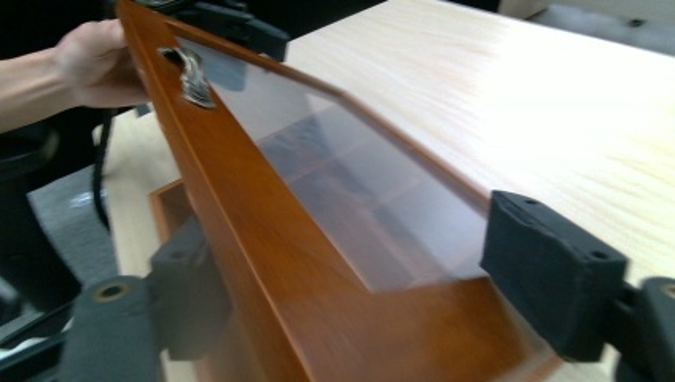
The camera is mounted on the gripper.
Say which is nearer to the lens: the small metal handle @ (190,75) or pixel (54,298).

The small metal handle @ (190,75).

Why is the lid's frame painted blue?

It isn't blue; it's reddish-brown.

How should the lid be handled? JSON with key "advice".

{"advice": "Hold it by the frame, lower it slowly, and avoid pressing on the clear panel."}

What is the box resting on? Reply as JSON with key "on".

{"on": "pale wood-grain tabletop"}

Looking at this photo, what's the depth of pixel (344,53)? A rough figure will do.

53 cm.

